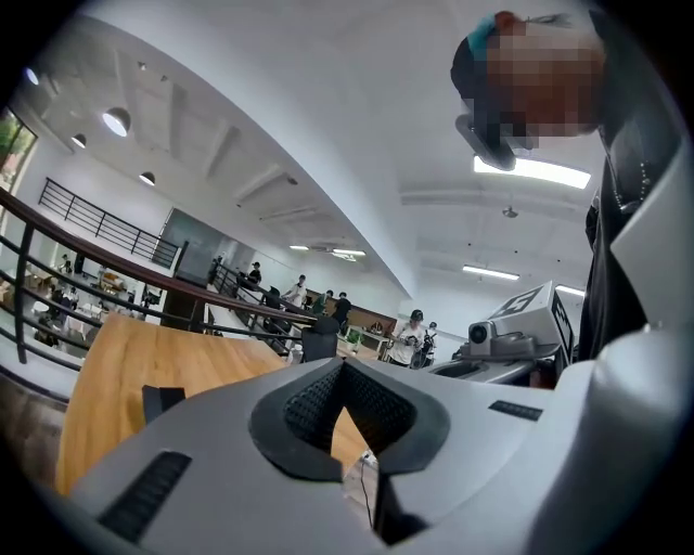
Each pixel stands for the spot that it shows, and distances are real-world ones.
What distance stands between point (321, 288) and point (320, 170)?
513.5cm

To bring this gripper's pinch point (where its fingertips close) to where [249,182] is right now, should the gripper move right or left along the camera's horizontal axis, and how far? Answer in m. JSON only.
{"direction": "left", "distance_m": 2.841}

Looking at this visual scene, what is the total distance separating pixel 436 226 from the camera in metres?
3.134

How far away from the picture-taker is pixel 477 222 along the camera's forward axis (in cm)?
252.4

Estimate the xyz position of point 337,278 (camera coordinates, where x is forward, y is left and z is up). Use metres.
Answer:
(6.128, 0.261, 0.051)

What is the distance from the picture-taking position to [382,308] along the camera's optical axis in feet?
17.239

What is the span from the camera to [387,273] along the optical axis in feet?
10.303

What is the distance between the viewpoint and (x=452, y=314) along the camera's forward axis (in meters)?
4.136

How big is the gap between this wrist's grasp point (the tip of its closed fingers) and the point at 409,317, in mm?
5100

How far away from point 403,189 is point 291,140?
2289mm

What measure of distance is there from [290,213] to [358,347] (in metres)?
4.569

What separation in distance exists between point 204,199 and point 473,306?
30.509 ft

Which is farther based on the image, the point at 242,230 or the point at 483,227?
the point at 242,230

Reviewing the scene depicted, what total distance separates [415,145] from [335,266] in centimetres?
485.5

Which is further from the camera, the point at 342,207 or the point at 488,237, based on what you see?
the point at 488,237

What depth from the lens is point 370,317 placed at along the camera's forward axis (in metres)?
5.399

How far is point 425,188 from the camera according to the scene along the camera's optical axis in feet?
8.089

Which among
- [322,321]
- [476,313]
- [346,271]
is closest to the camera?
[322,321]

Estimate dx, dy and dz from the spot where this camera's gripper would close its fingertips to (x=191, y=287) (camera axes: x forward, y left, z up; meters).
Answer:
(0.696, 0.966, 0.001)

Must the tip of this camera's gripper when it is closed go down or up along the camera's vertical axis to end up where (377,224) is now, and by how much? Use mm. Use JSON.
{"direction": "up", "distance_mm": 865}

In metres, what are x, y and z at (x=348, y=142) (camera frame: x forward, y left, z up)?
(1.598, -0.046, 1.610)

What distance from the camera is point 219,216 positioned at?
4.950 meters

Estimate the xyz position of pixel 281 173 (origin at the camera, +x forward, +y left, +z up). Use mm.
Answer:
(3361, 1500, 2506)

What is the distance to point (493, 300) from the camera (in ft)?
11.954

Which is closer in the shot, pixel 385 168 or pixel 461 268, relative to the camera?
pixel 385 168

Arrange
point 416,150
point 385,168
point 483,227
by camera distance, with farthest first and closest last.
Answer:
point 483,227
point 385,168
point 416,150

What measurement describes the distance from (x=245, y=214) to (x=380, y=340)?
669.0cm
